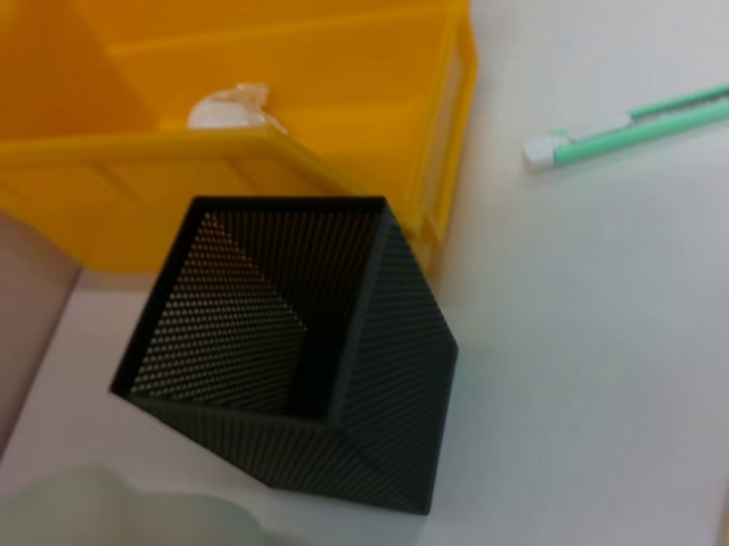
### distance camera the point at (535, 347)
0.284 m.

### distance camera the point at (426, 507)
0.259 m.

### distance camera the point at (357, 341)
0.190 m.

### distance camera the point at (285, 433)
0.196 m.

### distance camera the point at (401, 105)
0.375 m.

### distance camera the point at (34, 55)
0.348 m.

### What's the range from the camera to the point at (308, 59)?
0.366 m.

